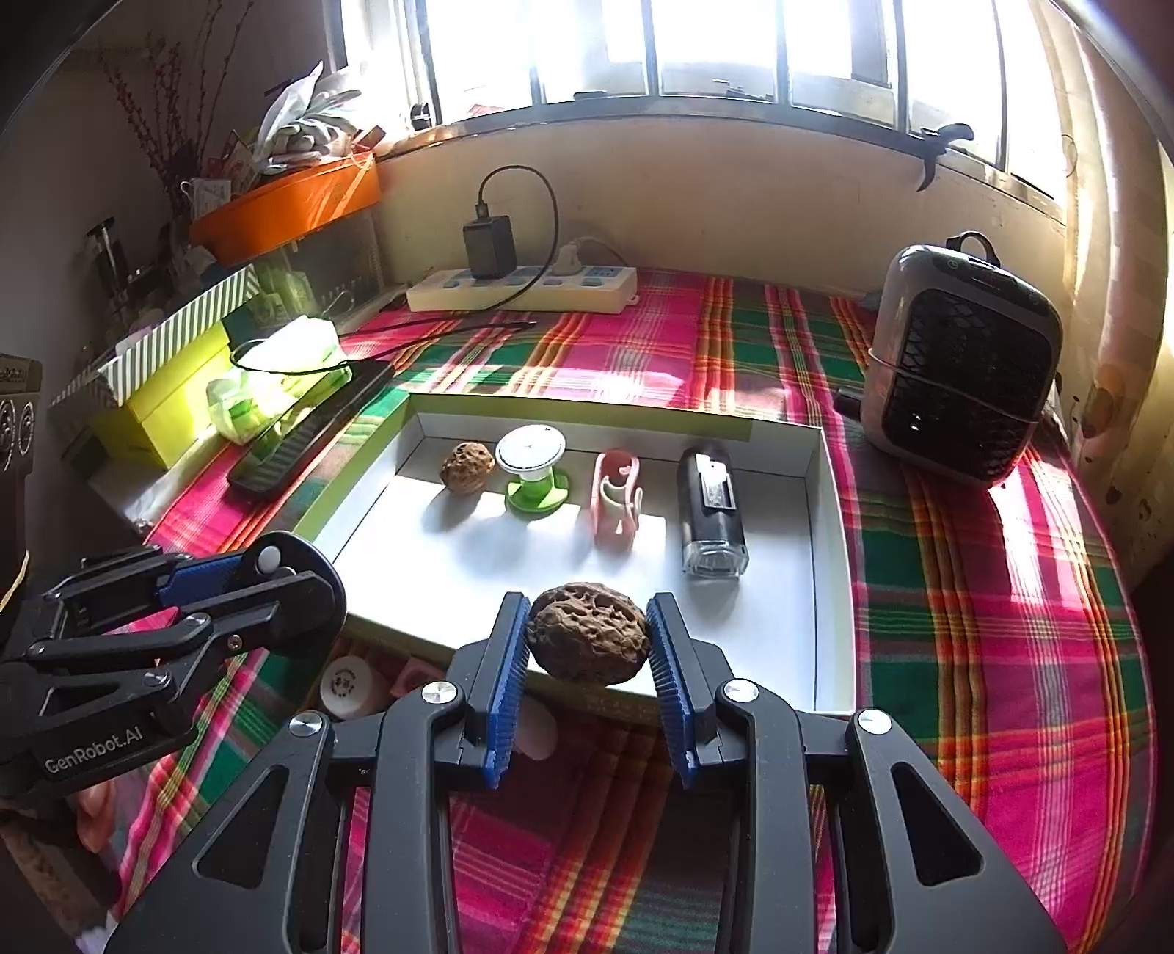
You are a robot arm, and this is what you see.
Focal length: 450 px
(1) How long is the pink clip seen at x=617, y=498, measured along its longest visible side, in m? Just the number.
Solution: 0.049
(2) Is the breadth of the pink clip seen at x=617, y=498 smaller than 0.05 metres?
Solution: yes
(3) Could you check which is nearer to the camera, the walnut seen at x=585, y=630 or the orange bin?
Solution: walnut
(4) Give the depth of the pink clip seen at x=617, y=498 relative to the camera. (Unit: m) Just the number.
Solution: 0.214
